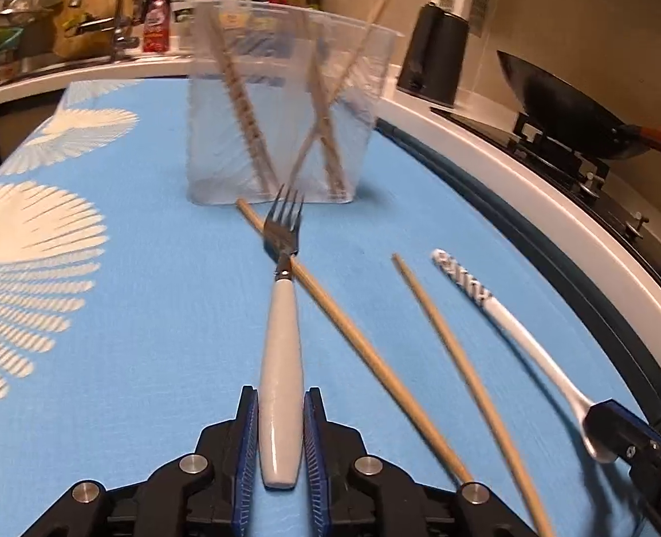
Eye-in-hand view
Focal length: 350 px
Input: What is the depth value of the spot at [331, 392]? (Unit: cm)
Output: Approximately 14.7 cm
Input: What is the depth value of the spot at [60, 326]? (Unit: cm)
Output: Approximately 13.5 cm
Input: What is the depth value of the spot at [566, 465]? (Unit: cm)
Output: Approximately 13.9 cm
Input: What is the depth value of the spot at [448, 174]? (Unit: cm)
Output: Approximately 47.0 cm
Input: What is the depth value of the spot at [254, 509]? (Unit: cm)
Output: Approximately 9.8 cm
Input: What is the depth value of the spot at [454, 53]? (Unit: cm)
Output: Approximately 69.0 cm
